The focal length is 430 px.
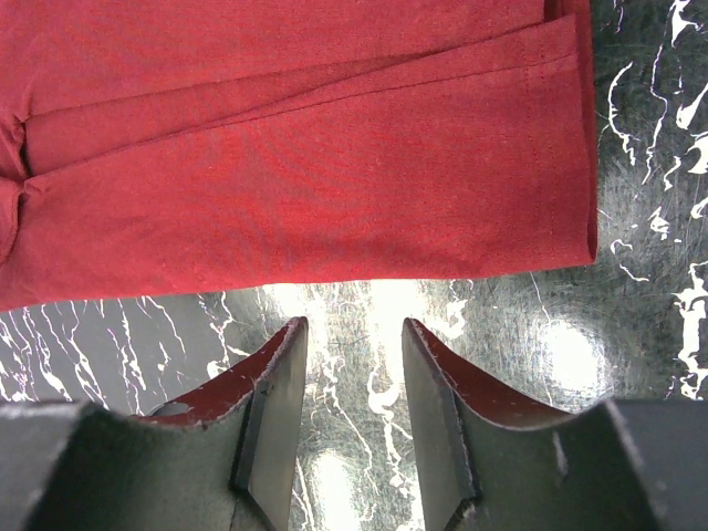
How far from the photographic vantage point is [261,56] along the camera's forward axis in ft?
0.750

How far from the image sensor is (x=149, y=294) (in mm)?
315

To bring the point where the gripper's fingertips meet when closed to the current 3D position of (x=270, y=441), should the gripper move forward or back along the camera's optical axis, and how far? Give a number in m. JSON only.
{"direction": "back", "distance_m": 0.061}

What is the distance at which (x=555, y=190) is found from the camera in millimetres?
188

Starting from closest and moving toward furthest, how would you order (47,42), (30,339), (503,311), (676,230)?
(676,230) < (503,311) < (47,42) < (30,339)

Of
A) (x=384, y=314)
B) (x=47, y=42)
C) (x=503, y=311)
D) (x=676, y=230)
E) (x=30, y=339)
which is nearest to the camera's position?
(x=676, y=230)

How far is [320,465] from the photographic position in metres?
0.306

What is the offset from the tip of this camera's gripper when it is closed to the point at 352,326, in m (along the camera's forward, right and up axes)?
(0.113, -0.002, -0.015)

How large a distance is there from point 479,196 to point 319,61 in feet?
0.344

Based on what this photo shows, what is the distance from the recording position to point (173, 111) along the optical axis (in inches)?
10.39

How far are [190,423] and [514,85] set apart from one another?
0.183 m

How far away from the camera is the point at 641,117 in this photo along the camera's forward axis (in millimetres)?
177

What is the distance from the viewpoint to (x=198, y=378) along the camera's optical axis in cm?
33.1

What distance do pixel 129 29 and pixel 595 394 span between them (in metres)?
0.333

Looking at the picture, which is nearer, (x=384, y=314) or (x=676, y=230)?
(x=676, y=230)

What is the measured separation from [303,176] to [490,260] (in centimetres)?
11.0

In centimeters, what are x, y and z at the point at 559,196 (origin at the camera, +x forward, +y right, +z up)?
(18.9, 8.8, 3.2)

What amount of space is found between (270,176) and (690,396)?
9.41 inches

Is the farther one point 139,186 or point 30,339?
point 30,339

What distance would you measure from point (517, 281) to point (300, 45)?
0.162 meters

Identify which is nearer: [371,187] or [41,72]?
[371,187]

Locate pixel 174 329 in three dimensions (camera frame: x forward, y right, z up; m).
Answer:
(0.327, -0.139, -0.045)

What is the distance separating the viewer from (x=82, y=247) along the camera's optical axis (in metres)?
0.331

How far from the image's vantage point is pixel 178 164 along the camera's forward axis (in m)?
0.272

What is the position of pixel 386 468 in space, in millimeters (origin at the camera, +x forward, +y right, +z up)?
(283, 18, -130)

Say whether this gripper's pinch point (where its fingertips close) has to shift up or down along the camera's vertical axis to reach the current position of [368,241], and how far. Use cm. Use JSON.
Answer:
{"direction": "up", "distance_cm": 3.5}

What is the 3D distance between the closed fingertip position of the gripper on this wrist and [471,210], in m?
0.095
